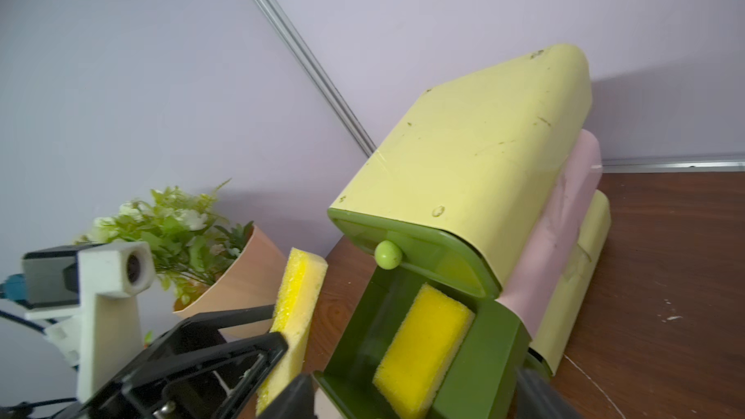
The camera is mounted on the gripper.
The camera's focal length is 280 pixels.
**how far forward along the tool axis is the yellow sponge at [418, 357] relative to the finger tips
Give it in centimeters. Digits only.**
16.0

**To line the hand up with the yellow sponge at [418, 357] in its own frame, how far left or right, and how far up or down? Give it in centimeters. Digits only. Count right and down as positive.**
(+1.4, +17.4)

